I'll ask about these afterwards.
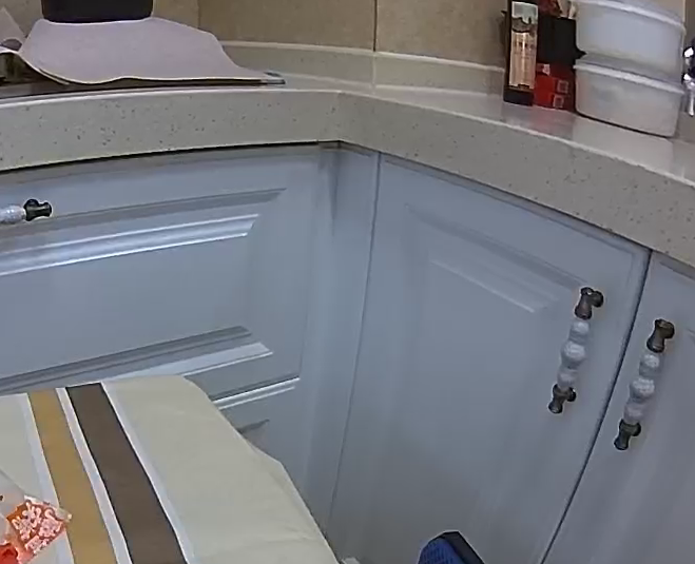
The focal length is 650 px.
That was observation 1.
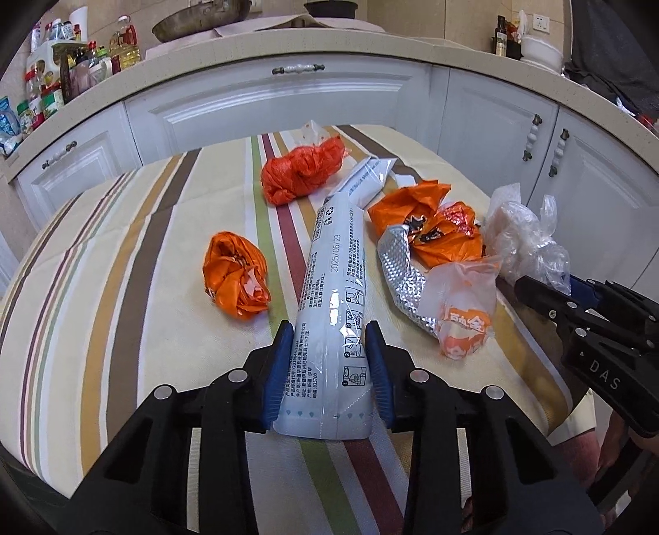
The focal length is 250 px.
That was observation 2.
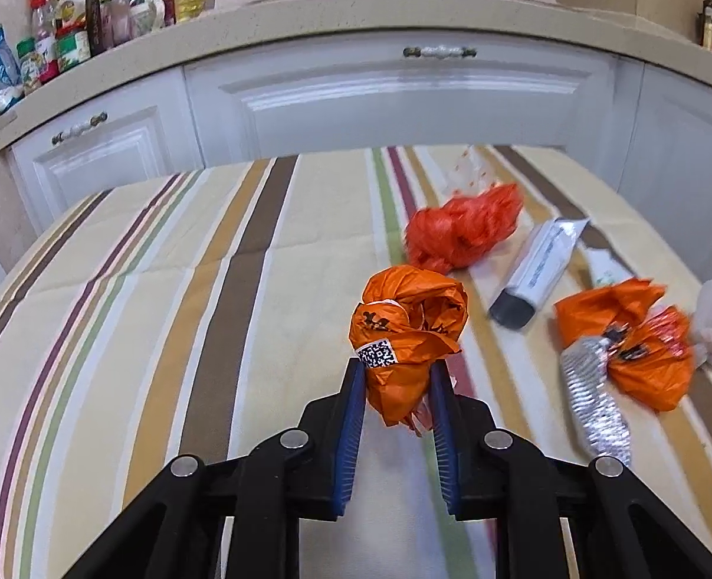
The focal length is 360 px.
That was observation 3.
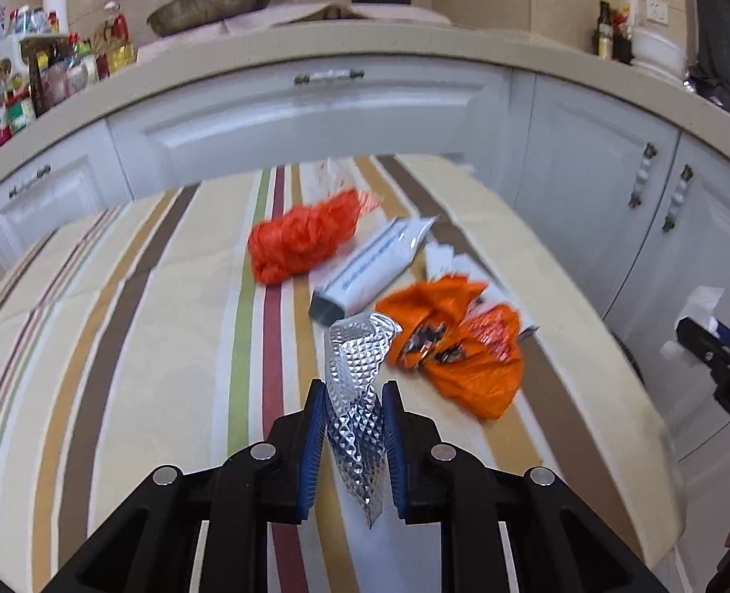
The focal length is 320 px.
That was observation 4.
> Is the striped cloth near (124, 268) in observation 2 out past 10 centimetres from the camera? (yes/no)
yes
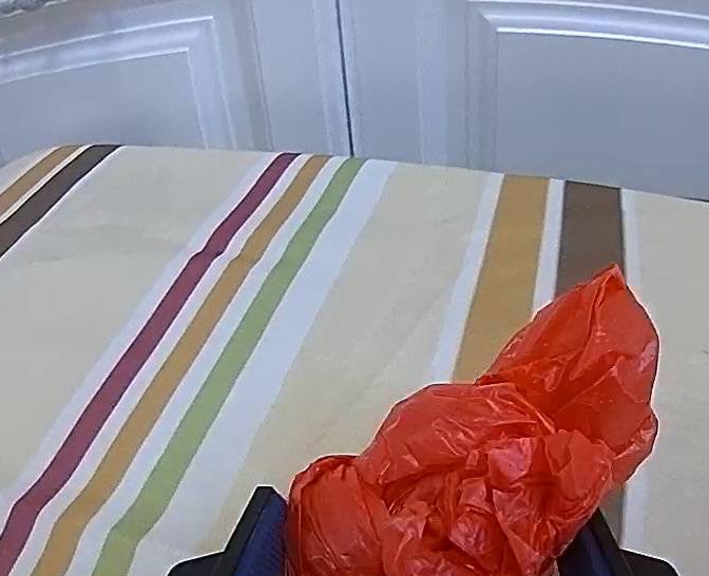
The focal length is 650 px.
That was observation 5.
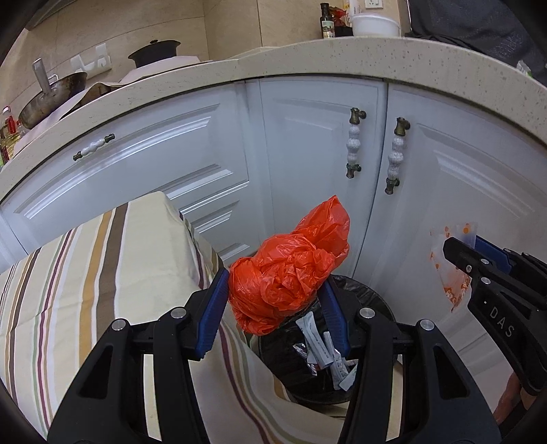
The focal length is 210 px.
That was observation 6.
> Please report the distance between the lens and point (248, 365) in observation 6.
20.4 centimetres
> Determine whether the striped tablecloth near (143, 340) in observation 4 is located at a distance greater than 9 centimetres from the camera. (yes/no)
yes
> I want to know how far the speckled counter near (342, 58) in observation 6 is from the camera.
22.7 centimetres
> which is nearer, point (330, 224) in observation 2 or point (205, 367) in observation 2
point (205, 367) in observation 2
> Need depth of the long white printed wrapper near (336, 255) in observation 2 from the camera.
13.7 centimetres
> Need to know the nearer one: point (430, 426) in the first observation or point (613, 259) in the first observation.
point (613, 259) in the first observation
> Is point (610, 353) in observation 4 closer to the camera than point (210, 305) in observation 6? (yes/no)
no
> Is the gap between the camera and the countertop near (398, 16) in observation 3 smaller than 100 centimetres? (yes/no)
yes
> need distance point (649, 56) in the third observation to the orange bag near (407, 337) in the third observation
73.9 centimetres
